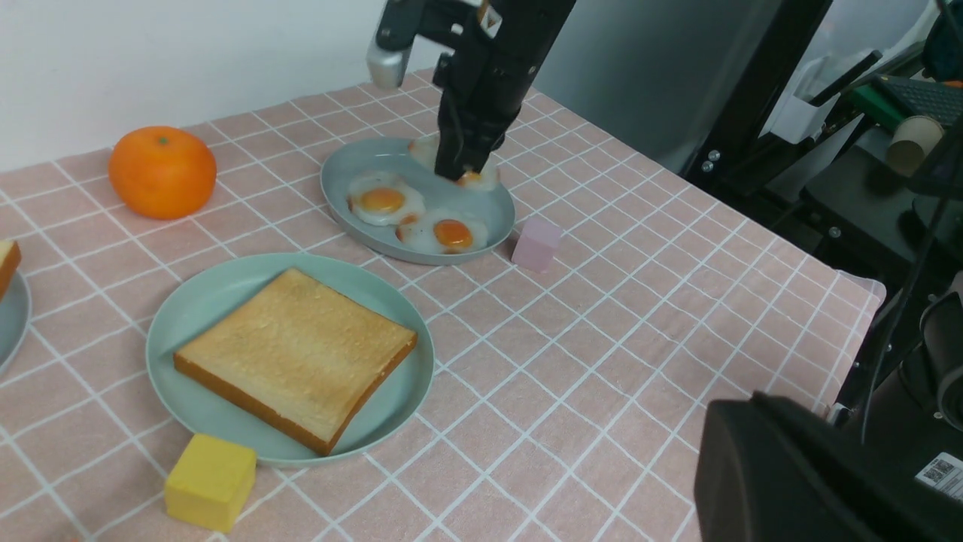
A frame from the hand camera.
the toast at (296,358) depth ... 47 centimeters
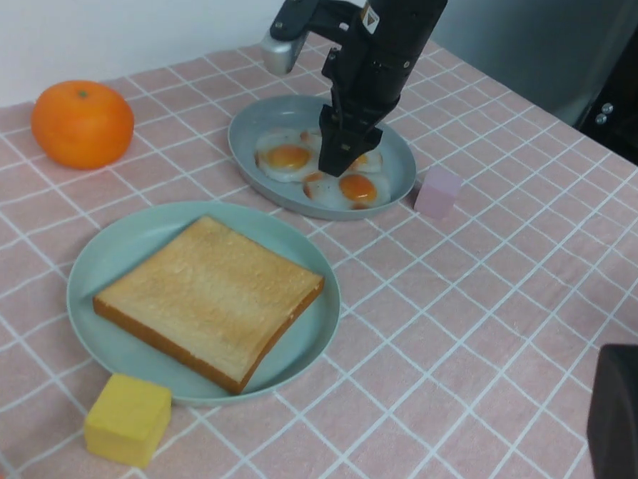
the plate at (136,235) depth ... 52 centimeters
